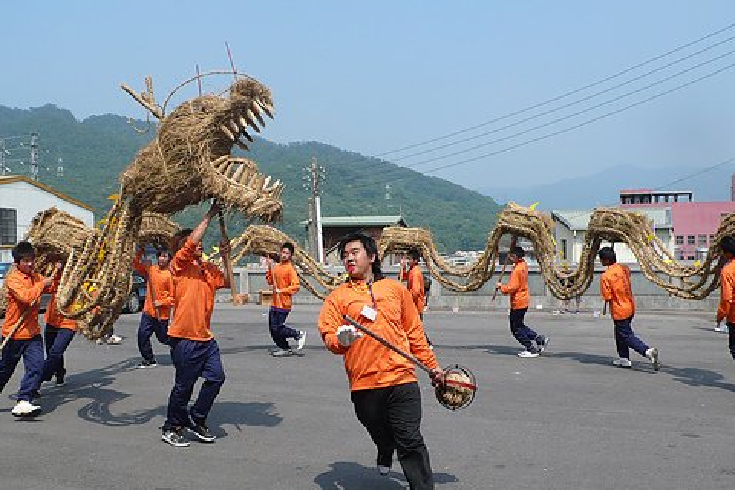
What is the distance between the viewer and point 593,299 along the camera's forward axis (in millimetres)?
22704

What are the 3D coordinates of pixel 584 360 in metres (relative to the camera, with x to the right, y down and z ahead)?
(3.35, 1.79, 12.22)

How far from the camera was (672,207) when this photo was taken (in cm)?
5614

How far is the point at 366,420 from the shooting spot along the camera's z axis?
5.30 meters

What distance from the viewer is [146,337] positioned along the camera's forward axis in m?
11.5

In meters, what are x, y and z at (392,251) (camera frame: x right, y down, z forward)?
(0.49, 0.14, 15.38)

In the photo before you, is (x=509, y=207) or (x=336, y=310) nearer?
(x=336, y=310)

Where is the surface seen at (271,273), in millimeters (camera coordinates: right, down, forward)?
(-1576, 466, 12835)

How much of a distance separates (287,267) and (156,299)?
244 cm

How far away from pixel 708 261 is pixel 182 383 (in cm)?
791

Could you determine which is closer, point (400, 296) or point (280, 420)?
point (400, 296)

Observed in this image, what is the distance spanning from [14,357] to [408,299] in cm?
490

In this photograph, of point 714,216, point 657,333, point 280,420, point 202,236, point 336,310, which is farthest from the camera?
point 714,216

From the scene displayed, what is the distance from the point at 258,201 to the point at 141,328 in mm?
5873

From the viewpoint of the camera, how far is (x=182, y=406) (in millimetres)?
6898

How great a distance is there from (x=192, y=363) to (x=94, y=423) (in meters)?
1.80

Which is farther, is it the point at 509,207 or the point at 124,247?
the point at 509,207

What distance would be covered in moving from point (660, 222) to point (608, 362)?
3161cm

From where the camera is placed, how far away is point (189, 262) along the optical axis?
22.5 feet

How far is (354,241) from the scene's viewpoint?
538 cm

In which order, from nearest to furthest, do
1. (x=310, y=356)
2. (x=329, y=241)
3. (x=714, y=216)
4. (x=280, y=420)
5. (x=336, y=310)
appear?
(x=336, y=310) < (x=280, y=420) < (x=310, y=356) < (x=329, y=241) < (x=714, y=216)

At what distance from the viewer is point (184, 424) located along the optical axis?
702 centimetres

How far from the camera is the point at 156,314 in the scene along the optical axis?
37.3 ft
